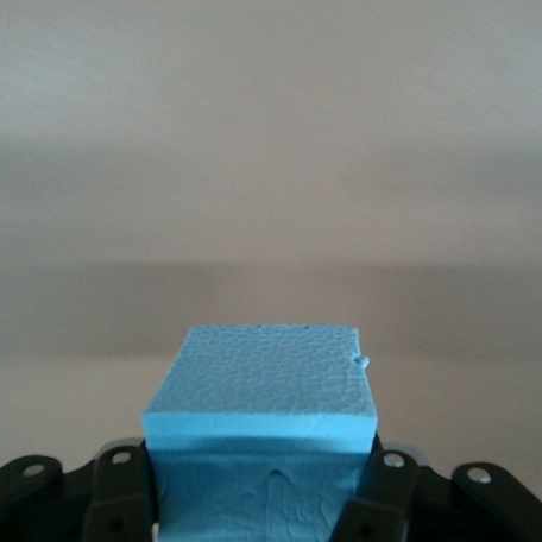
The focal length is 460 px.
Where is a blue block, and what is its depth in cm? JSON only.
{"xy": [259, 422], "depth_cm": 11.3}
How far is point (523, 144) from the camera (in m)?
0.27
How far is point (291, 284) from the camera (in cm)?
29.8
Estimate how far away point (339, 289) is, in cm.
29.8
